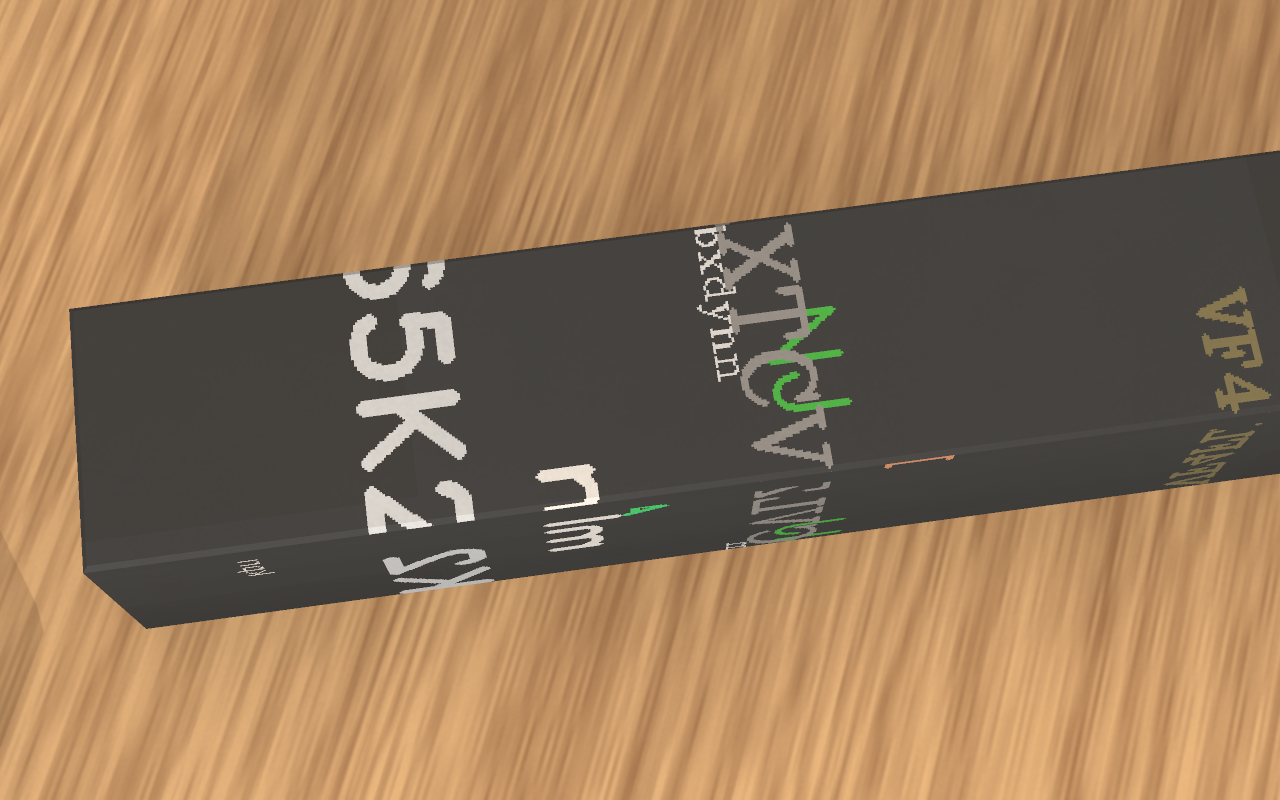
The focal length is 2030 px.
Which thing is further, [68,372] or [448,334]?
[68,372]

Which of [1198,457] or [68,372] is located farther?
[68,372]

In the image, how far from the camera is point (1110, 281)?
311 millimetres

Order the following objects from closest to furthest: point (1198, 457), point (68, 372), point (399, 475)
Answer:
point (399, 475) < point (1198, 457) < point (68, 372)

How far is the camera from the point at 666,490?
0.301 metres

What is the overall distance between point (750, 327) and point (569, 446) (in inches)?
1.31

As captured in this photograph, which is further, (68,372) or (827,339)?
(68,372)

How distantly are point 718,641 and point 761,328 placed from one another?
0.057m

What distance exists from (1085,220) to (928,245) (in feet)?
0.081

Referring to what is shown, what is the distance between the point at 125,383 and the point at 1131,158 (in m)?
0.179

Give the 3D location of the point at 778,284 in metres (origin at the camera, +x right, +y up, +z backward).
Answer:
(0.021, 0.018, -0.311)

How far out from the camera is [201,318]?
310 millimetres

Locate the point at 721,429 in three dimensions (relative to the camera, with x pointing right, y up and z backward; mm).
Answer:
(12, -4, -304)

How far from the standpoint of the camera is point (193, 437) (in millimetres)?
304

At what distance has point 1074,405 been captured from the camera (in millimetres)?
305

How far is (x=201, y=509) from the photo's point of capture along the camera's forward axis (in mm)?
301

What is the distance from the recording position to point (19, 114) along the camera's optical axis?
14.42 inches

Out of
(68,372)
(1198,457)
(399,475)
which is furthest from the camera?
(68,372)

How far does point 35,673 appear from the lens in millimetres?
334

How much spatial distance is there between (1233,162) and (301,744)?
175mm

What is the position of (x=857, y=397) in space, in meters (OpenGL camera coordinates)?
(0.033, 0.000, -0.305)

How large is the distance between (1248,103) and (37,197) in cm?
21.8

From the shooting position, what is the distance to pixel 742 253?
31.3cm
